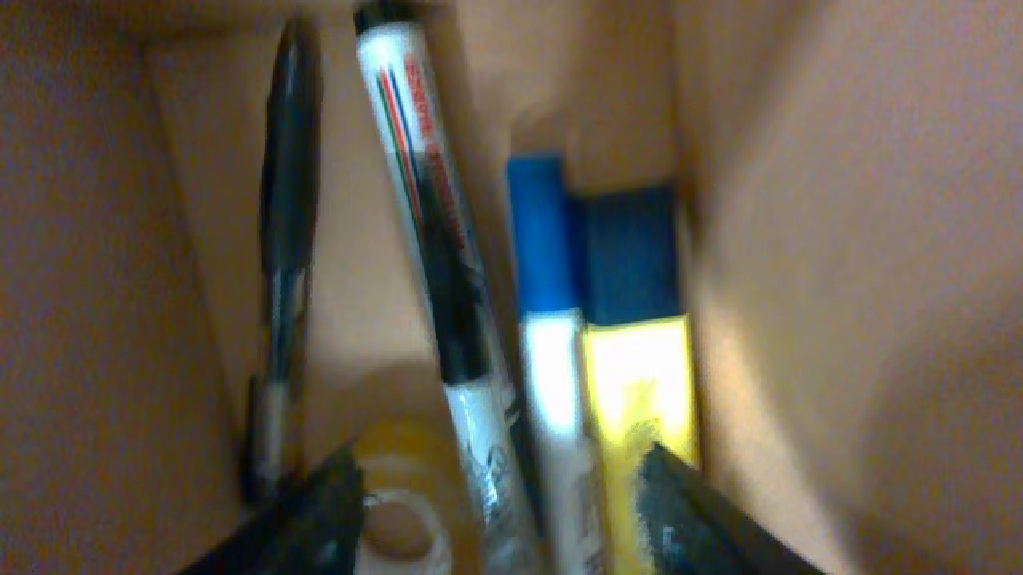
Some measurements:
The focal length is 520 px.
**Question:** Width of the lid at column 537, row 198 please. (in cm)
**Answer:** The breadth of the lid at column 537, row 198 is about 1.2 centimetres.

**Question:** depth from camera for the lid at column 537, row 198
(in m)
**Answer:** Looking through the camera, the lid at column 537, row 198 is about 0.125 metres away.

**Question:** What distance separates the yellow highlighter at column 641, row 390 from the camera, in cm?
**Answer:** The yellow highlighter at column 641, row 390 sits 12.9 centimetres from the camera.

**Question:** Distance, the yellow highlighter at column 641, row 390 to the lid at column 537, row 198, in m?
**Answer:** The 3D distance between the yellow highlighter at column 641, row 390 and the lid at column 537, row 198 comes to 0.054 metres.

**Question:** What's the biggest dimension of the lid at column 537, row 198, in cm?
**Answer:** Tip to tip, the lid at column 537, row 198 measures about 3.7 centimetres.

